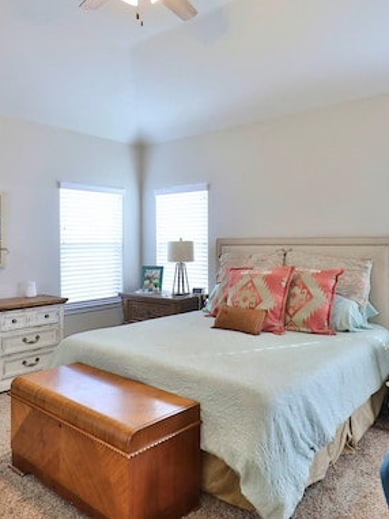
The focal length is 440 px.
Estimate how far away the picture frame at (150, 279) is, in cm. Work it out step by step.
Endpoints: (152, 265), (152, 293)
Physical size: about 33.0 cm
Size in pixels = 293 - 265 = 28 px
Depth = focal length * physical size / size in pixels = 440 * 33.0 / 28 = 518.6 cm
